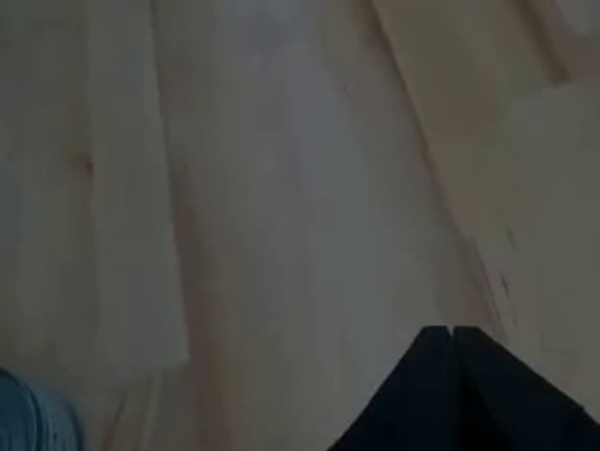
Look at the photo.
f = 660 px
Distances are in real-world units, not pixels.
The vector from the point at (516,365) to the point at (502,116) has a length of 26.4 cm.
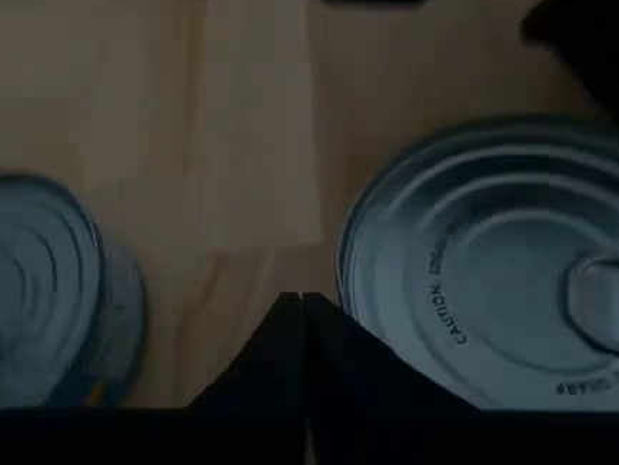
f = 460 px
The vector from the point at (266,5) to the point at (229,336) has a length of 15.0 cm.
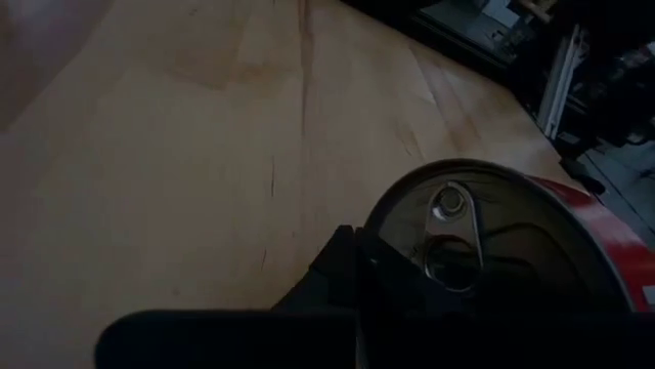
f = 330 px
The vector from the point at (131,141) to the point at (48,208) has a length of 4.0 cm.
